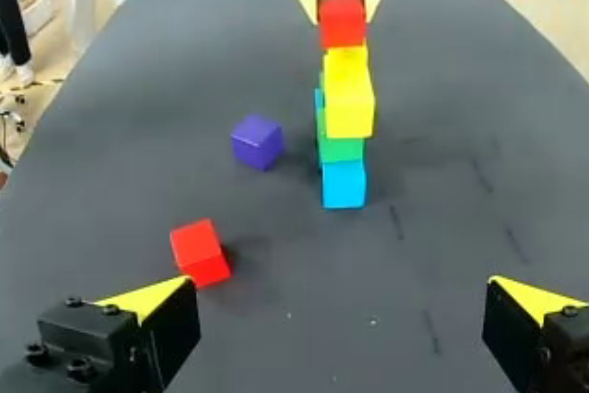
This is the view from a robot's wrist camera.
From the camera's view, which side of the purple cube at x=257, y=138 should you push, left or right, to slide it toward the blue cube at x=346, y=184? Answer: left
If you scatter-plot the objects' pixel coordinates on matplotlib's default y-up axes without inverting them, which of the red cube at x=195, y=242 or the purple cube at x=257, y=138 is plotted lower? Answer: the purple cube
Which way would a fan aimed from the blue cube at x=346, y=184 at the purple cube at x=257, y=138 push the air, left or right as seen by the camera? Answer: left
